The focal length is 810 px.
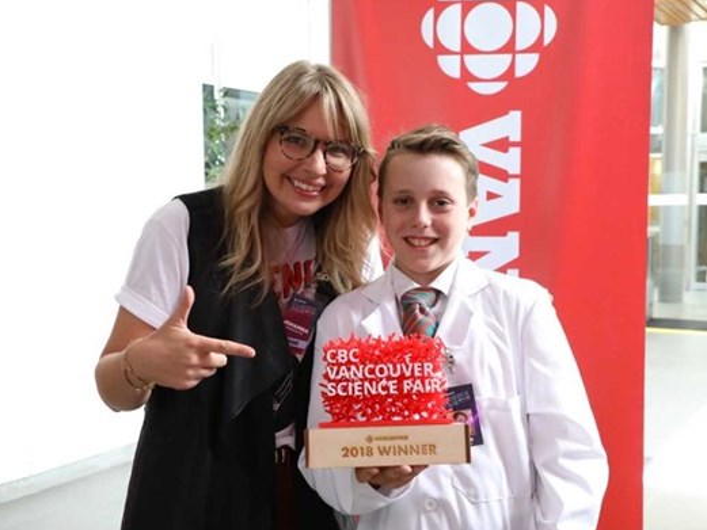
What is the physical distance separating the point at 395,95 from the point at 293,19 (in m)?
5.08

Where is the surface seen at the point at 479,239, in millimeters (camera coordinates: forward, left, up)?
(2573, -400, 81)

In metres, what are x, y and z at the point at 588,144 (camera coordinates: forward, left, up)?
(2.48, -0.71, 0.37)

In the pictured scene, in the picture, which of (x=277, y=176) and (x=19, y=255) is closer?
(x=277, y=176)

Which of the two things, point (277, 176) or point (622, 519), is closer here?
point (277, 176)

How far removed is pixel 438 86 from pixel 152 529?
62.8 inches

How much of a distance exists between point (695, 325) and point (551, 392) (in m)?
8.55

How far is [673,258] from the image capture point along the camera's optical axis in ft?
32.7

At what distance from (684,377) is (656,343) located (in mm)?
1489

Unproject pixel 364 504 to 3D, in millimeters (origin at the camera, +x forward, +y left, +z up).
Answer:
(1499, -20, -446)

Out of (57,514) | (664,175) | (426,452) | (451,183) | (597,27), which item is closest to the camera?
(426,452)

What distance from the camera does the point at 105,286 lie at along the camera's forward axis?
16.2 feet

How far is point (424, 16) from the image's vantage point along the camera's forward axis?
2592 mm

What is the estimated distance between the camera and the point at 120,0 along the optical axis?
16.2 feet

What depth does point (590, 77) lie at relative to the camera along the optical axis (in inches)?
96.8

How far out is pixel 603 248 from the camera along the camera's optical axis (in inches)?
98.4

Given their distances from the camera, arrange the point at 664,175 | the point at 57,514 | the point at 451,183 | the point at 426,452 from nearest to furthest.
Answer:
the point at 426,452 → the point at 451,183 → the point at 57,514 → the point at 664,175

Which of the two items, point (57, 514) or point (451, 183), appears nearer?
point (451, 183)

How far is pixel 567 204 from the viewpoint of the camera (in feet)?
8.18

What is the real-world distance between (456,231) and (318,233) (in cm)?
40

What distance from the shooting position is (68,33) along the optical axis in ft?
15.2

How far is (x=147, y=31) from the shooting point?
511cm

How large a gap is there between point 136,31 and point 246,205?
3.70 m
